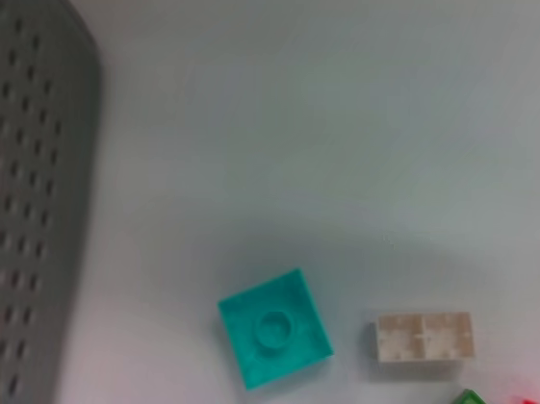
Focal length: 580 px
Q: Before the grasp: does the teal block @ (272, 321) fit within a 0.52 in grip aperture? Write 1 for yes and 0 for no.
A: 0
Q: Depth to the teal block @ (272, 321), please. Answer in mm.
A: 204
